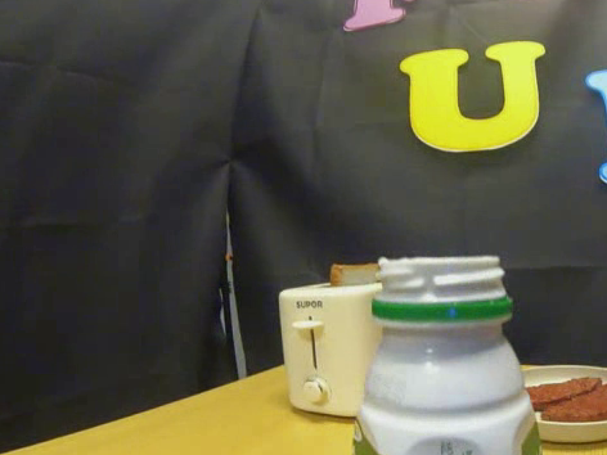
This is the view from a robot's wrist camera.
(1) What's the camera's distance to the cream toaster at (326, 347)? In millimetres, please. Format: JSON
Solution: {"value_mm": 423}
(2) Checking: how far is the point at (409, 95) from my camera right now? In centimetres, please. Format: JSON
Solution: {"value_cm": 82.6}
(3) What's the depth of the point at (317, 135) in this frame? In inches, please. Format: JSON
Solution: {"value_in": 37.0}
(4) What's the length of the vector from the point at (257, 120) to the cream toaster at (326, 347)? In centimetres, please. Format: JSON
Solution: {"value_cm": 78.6}
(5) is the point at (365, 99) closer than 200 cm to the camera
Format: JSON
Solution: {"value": true}
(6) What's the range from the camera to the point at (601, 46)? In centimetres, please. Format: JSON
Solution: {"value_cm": 61.2}
